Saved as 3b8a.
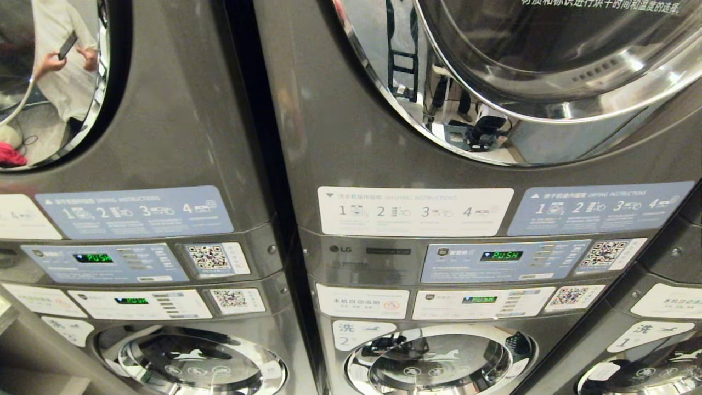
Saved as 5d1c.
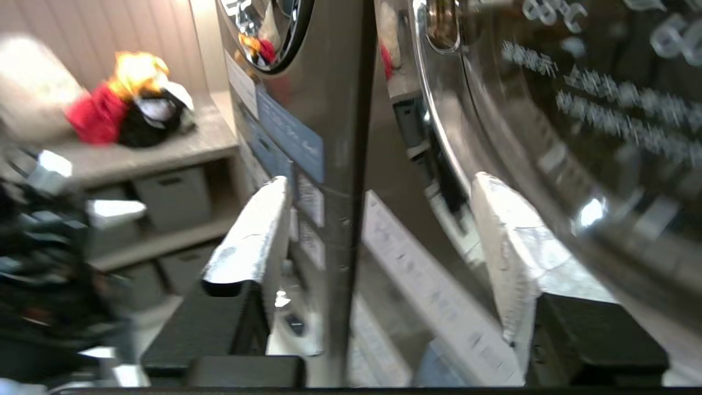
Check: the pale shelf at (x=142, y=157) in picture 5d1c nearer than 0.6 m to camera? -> No
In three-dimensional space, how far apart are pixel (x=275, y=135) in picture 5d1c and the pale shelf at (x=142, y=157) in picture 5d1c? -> ~0.66 m
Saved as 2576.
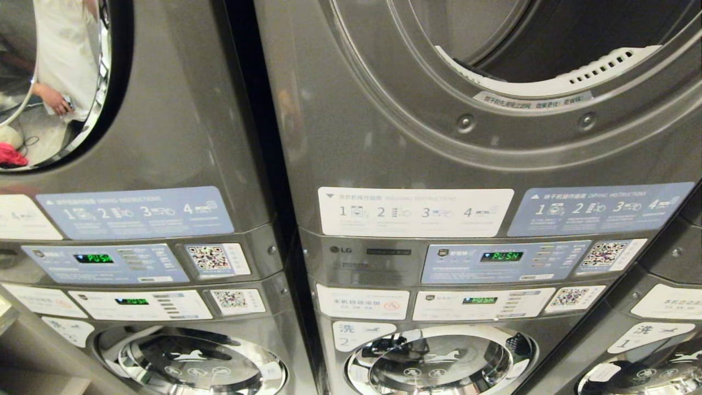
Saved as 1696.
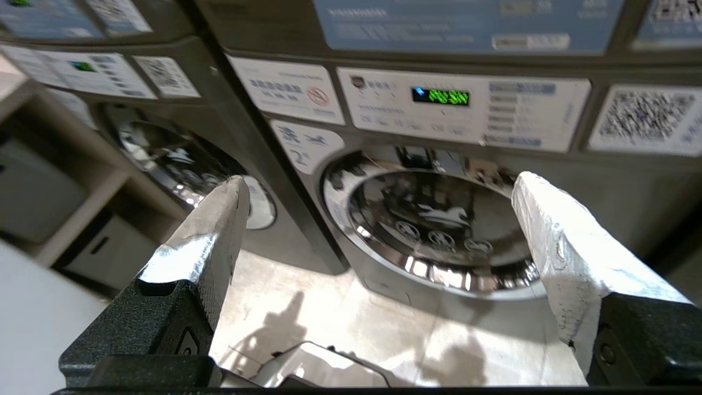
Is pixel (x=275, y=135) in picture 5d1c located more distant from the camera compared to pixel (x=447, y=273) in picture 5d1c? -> Yes
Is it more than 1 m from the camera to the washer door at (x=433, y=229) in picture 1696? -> No
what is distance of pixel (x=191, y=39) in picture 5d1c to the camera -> ~1.38 m
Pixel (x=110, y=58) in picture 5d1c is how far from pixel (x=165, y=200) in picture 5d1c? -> ~0.56 m
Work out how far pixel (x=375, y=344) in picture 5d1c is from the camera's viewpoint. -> ~0.62 m
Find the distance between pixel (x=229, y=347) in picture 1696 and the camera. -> ~1.32 m
